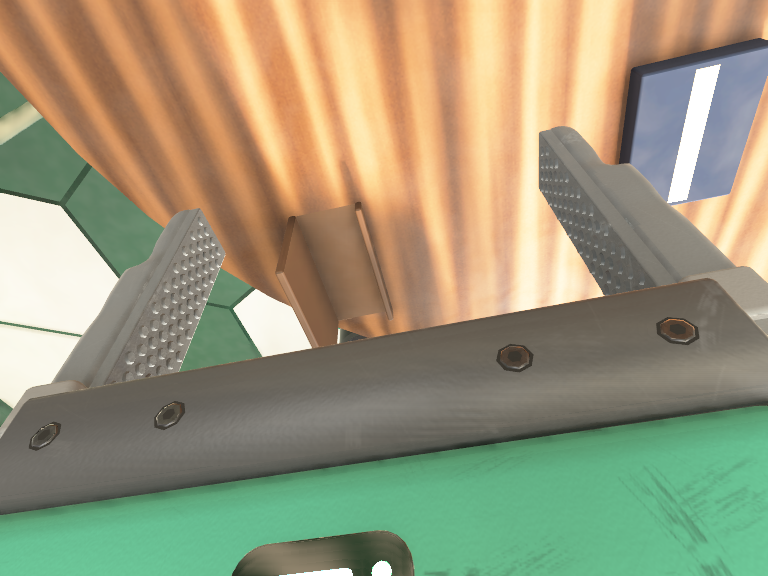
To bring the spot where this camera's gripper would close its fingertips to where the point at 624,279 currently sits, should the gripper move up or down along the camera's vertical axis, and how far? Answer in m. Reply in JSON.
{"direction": "down", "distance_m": 0.029}

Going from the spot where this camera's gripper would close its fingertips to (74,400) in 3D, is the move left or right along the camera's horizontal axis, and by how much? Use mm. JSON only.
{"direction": "left", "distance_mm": 45}

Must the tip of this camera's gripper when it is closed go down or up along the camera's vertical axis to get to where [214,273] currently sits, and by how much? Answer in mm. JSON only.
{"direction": "down", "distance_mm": 25}

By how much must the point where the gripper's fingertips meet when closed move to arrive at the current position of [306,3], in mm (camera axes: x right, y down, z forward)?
(-47, -159, 149)

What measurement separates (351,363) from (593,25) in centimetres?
34.8

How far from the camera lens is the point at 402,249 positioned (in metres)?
0.432

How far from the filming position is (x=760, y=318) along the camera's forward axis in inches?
2.80

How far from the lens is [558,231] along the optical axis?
42.4 centimetres

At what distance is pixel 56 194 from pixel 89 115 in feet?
3.509

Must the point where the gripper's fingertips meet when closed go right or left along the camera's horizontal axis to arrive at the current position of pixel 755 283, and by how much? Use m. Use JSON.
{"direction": "right", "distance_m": 0.067}

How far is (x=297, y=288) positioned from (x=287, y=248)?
0.111 ft

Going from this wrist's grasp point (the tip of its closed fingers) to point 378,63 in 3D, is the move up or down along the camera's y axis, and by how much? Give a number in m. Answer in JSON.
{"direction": "up", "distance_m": 0.132}

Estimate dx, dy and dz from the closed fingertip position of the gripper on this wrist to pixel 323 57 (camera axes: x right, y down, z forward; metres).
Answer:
(-0.038, -0.135, 0.170)

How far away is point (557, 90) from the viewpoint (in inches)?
13.39

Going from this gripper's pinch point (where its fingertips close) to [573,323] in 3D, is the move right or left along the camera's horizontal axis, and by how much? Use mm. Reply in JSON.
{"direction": "right", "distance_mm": 31}

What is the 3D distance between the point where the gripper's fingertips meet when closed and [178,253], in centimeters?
6.2

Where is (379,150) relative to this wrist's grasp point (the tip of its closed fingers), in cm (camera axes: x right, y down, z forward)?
(0.1, -8.2, 21.7)

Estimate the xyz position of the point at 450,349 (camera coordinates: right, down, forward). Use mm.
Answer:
(9, 9, 64)

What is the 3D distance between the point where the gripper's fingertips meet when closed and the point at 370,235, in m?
0.266

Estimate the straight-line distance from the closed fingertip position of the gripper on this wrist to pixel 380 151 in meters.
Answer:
0.232
